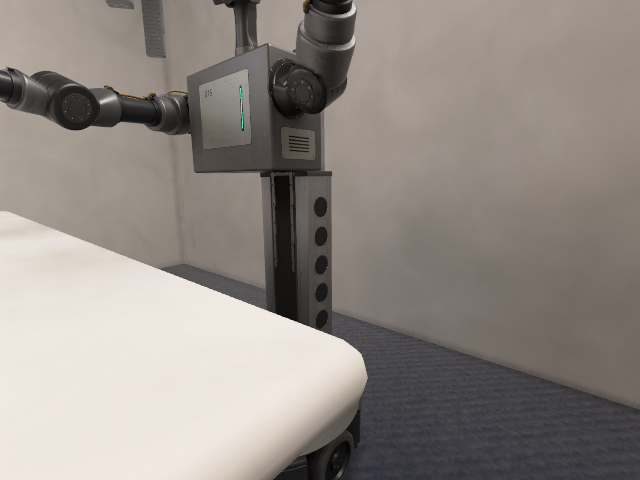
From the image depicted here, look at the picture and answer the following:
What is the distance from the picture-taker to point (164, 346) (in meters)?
0.23

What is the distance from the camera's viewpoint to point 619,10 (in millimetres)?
1141

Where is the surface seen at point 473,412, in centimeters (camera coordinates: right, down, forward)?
(58.5, 65.7, 125.5)

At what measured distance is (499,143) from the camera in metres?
1.44

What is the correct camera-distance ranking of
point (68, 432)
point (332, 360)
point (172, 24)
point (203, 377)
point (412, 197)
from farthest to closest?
point (172, 24) → point (412, 197) → point (332, 360) → point (203, 377) → point (68, 432)

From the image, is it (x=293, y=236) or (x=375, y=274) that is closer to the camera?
(x=293, y=236)

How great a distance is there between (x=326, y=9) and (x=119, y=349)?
1.935ft

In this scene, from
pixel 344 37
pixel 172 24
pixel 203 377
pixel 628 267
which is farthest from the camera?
pixel 172 24

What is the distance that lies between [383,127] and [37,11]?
2759 mm

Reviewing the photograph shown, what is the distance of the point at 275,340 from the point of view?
234 millimetres

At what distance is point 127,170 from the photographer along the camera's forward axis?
3.03 metres

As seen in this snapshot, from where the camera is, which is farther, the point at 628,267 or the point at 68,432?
the point at 628,267

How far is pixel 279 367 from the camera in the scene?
0.20 m

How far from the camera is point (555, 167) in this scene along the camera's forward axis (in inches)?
52.03

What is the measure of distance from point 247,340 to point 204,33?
3.18m

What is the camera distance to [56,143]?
2.62m

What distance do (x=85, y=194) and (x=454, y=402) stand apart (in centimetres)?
311.5

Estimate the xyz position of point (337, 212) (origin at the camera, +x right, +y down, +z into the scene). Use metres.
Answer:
(0.110, -0.174, 2.079)

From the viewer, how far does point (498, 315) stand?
154.3 centimetres

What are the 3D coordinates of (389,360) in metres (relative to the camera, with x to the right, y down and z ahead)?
(0.342, 0.592, 1.618)

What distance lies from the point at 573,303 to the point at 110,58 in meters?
3.68

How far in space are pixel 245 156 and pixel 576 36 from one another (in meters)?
1.33

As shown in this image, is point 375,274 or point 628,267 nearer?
point 628,267
